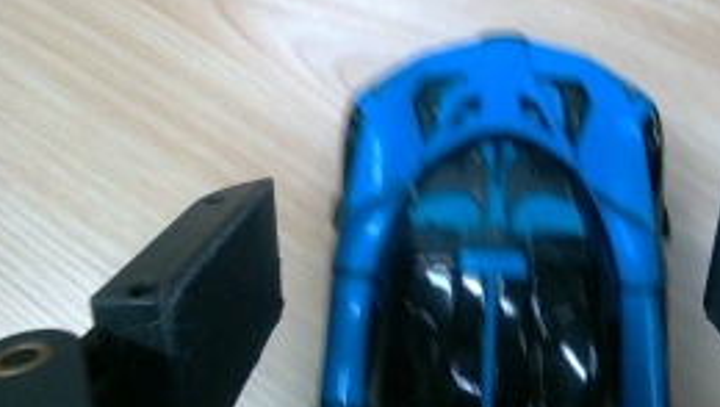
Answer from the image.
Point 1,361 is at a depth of 6.7 cm.
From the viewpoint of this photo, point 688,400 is 11.8 cm away.
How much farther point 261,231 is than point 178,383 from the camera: 2.2 cm.
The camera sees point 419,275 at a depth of 11.0 cm.
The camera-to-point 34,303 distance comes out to 15.9 cm.
